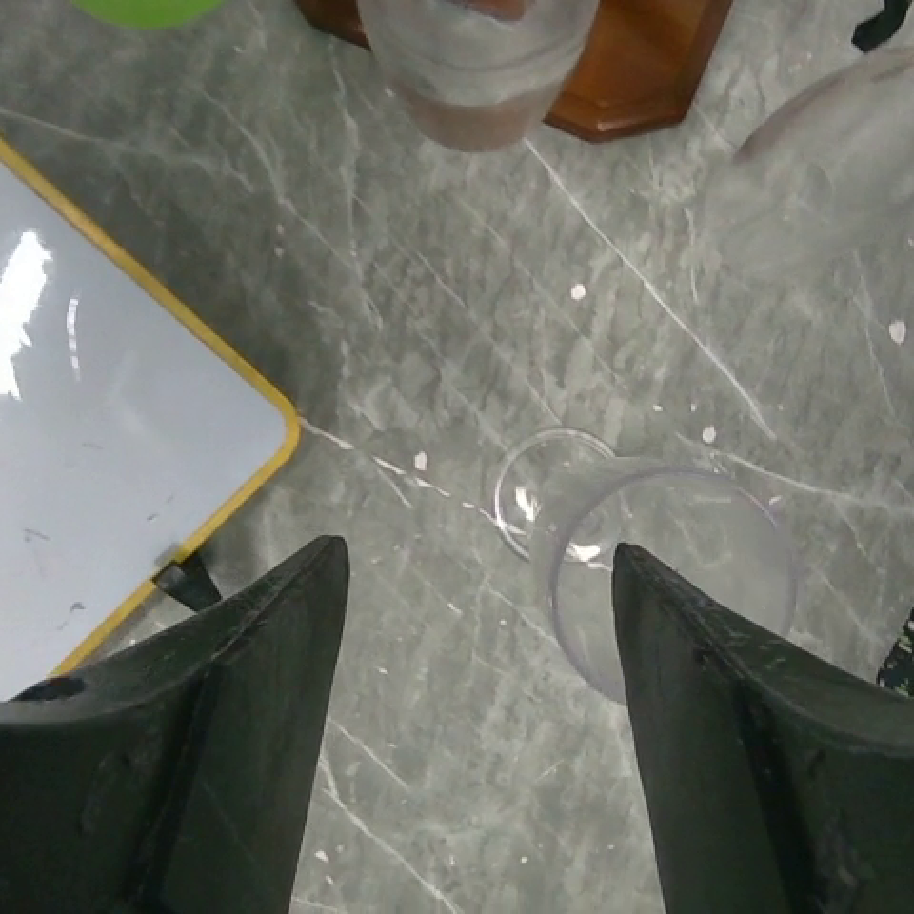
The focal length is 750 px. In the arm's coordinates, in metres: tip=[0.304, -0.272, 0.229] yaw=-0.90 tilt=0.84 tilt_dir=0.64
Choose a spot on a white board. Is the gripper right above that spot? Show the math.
White board: at (71, 438)
Where the gripper would land: (481, 488)
Error right in the picture ≈ -0.166 m
Error up in the picture ≈ 0.024 m
Picture right, in the arm's axes = (cos(yaw), sin(yaw)) = (cos(-0.90), sin(-0.90)) = (0.622, -0.783)
Picture up, in the arm's axes = (-sin(yaw), cos(yaw)) = (0.783, 0.622)
Move = error right * picture right + error up * picture up = -0.166 * (0.622, -0.783) + 0.024 * (0.783, 0.622) = (-0.084, 0.145) m
Target = tip + move = (0.304, -0.272) + (-0.084, 0.145) = (0.220, -0.127) m
Length of the move = sqrt((-0.084)^2 + 0.145^2) = 0.168 m
Lined up (within 0.02 m)? 0.168 >= 0.02, so no
